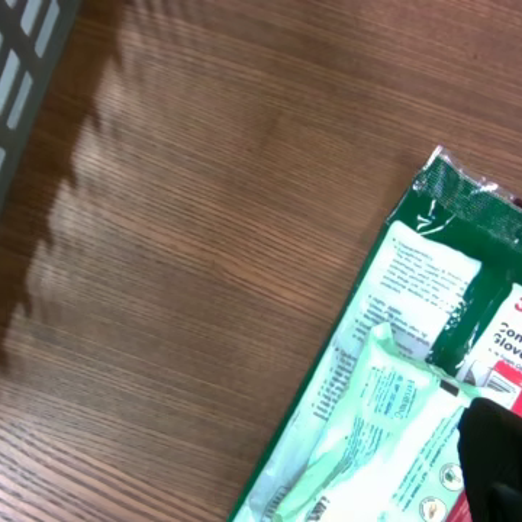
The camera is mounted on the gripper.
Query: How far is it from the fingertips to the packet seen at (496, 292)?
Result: Looks like 22 centimetres.
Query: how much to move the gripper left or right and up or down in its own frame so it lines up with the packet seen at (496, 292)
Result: It's 15 centimetres to the right and 5 centimetres down.
